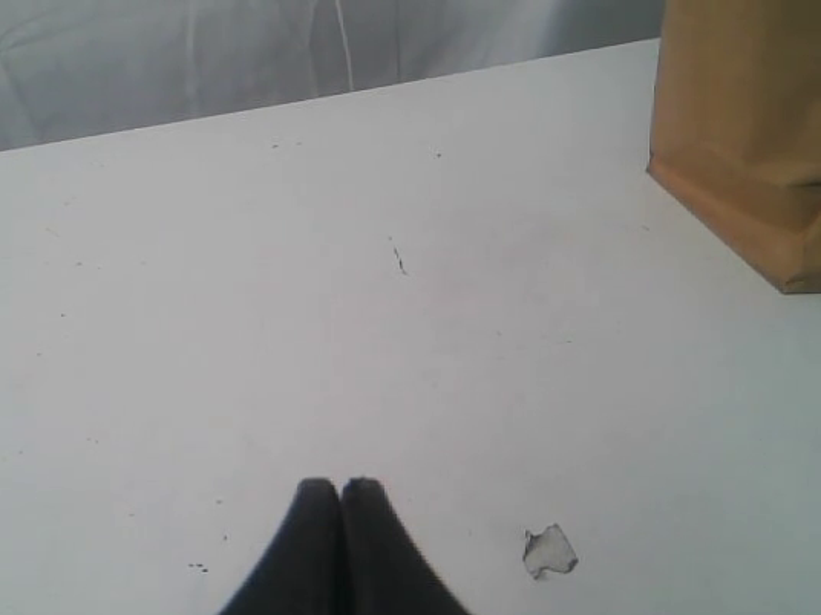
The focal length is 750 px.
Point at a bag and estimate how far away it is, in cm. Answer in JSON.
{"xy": [737, 92], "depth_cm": 36.7}
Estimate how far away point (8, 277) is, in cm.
49.0
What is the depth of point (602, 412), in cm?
34.5
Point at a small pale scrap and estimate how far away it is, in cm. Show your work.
Position in the image: (550, 551)
Edge pixels: (522, 558), (570, 546)
Span in the image = √((570 − 522)² + (558 − 546)²) = 49 px
True span ≈ 1.9 cm
Depth = focal length × true span / span in the image = 750 × 1.9 / 49 = 29.1 cm
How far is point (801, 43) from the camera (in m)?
0.328
